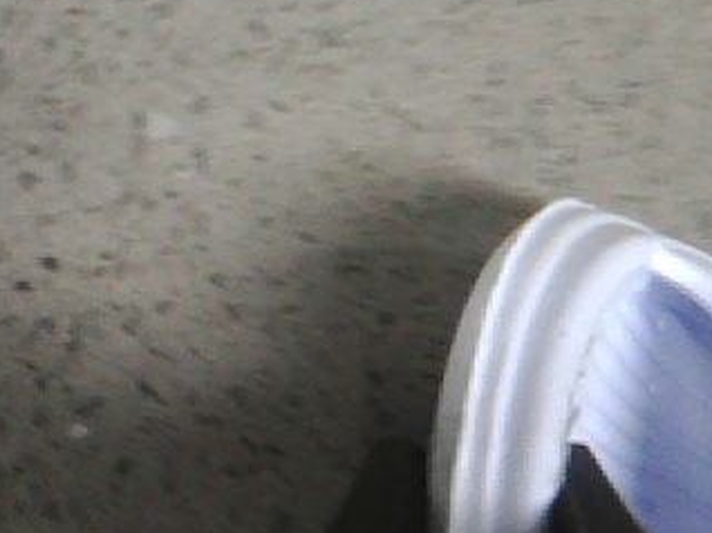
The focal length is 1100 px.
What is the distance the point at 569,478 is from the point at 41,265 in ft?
0.242

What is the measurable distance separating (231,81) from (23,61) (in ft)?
0.094

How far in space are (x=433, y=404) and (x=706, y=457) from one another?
5.2 cm

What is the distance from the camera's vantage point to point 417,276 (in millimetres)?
176

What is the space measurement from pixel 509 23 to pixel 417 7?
2.0 centimetres

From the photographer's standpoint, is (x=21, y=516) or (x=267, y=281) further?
(x=267, y=281)

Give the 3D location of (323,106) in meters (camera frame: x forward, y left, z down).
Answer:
(0.168, 0.005, -0.024)

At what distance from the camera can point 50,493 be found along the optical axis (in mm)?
142

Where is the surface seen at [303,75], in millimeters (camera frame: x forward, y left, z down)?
(167, 8, -29)

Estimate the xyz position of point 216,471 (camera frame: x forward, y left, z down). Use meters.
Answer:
(0.154, 0.019, 0.028)

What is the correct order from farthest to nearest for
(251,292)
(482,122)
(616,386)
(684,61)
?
(684,61) > (482,122) > (251,292) > (616,386)

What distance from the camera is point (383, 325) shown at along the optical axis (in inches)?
6.77

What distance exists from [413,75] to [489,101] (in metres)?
0.017

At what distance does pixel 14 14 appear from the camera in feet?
0.470

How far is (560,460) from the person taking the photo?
0.338 feet

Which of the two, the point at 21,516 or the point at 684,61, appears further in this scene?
the point at 684,61

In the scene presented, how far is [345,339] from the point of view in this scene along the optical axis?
0.168m

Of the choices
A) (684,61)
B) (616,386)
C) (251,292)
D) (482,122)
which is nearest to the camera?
(616,386)

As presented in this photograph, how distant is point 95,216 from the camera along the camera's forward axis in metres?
0.147

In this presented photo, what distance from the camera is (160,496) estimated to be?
150 millimetres

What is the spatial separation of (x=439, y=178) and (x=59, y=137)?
0.203ft

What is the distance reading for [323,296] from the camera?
0.166 m

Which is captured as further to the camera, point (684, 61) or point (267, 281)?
point (684, 61)
